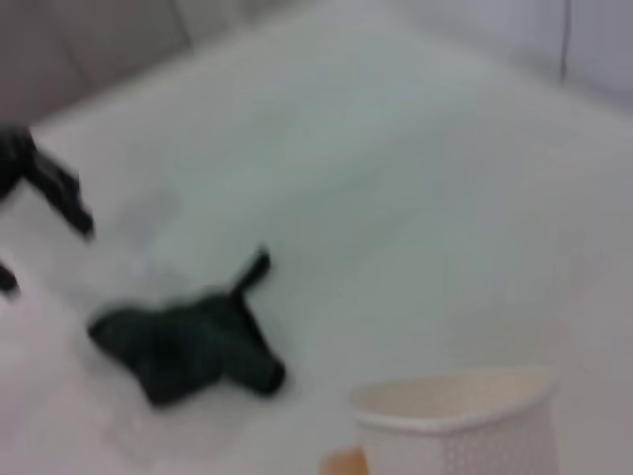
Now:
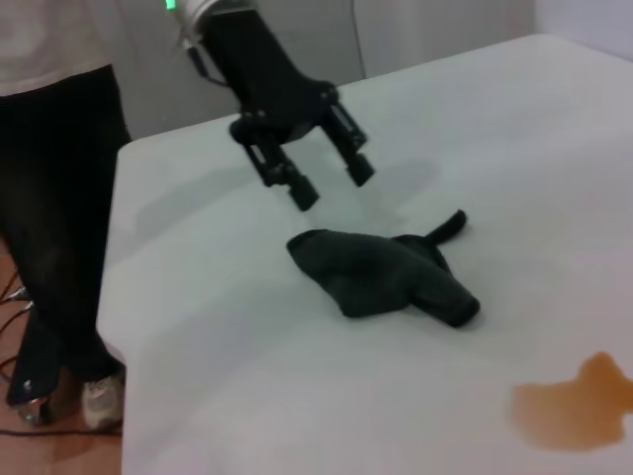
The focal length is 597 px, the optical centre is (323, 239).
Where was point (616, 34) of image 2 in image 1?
[397, 16]
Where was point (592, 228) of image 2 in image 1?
[387, 250]
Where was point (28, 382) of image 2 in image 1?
out of view
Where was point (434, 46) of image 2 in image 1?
[244, 14]
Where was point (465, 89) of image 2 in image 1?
[263, 93]
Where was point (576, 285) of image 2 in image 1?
[375, 321]
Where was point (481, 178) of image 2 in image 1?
[284, 204]
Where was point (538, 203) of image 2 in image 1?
[338, 227]
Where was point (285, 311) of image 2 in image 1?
[93, 408]
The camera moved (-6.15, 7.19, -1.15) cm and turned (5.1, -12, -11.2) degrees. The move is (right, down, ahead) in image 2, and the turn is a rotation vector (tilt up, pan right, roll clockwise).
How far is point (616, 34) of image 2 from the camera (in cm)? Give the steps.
Match in image 1: (397, 16)
Lens distortion: small
Corrected for the turn = (397, 16) rotated by (-5.1, 12, 11.2) degrees = (564, 95)
Disparity in y = 95 - 34 = 61 px
Pixels from centre = 95 - 239 = -144 px
Depth = (focal length * move down - pixels from centre * move ahead) / disparity = (597 * 7.19 - (-144) * (-1.15)) / 61 = (4292.43 - 165.6) / 61 = 4126.83 / 61 = 67.7 cm
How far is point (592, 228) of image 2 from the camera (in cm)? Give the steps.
Match in image 1: (387, 250)
Lens distortion: small
Corrected for the turn = (387, 250) rotated by (-5.1, 12, 11.2) degrees = (510, 331)
Disparity in y = 331 - 228 = 103 px
Pixels from centre = 331 - 239 = 92 px
Depth = (focal length * move down - pixels from centre * move ahead) / disparity = (597 * 7.19 - 92 * (-1.15)) / 103 = (4292.43 - (-105.8)) / 103 = 4398.23 / 103 = 42.7 cm
